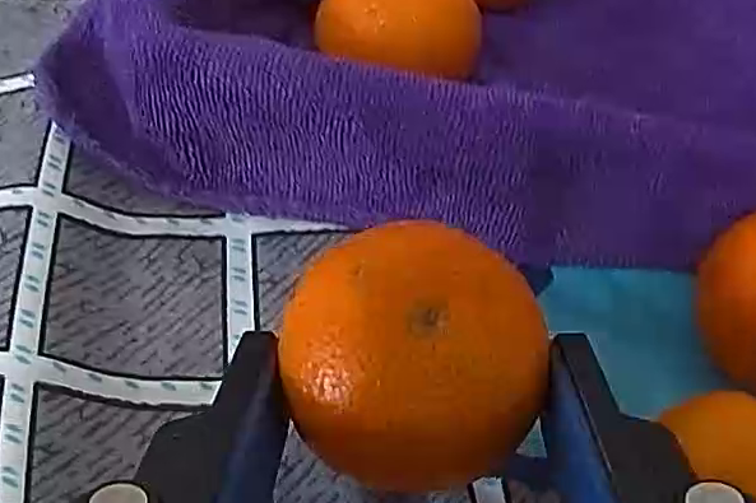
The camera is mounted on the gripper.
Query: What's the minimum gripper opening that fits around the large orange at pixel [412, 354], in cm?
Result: Probably around 3.8 cm.
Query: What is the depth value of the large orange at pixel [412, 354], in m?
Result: It's roughly 0.100 m from the lens.
